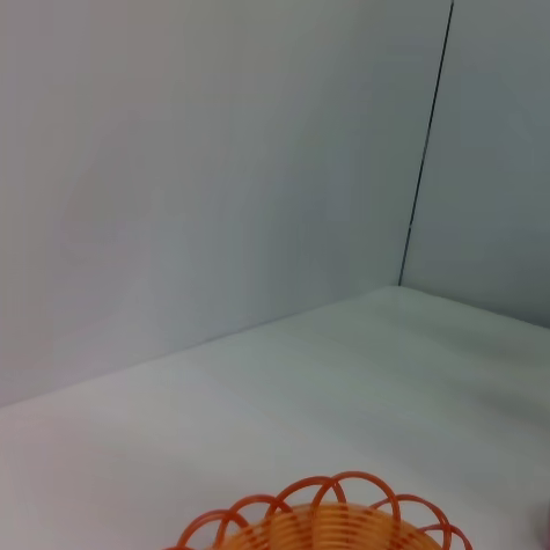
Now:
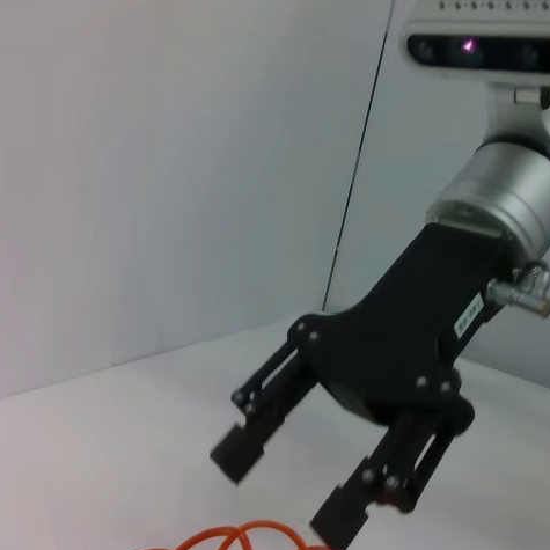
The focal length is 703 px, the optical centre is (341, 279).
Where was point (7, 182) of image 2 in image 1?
[108, 174]
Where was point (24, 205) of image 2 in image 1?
[124, 194]
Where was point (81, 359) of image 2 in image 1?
[179, 335]
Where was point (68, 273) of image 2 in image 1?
[165, 256]
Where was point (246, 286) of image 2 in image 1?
[324, 263]
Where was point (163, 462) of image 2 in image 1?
[259, 425]
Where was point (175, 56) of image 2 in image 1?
[251, 46]
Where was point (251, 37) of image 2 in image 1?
[321, 22]
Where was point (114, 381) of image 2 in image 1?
[209, 354]
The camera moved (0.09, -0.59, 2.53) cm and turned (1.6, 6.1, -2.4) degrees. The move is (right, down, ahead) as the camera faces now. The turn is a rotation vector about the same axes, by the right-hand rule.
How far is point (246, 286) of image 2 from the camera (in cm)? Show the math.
Match in image 1: (324, 263)
Lens distortion: small
Corrected for the turn = (324, 263) rotated by (-1.6, -6.1, 2.4) degrees = (249, 280)
Shift in y = 280 - 286 = -6 px, too small to triangulate
Depth by eye ≈ 75.1 cm
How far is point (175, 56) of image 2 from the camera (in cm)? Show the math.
Match in image 1: (251, 46)
Lens distortion: small
Corrected for the turn = (251, 46) rotated by (-1.6, -6.1, 2.4) degrees = (184, 58)
Shift in x = 184 - 175 = 9 px, too small to triangulate
Depth by eye ≈ 55.2 cm
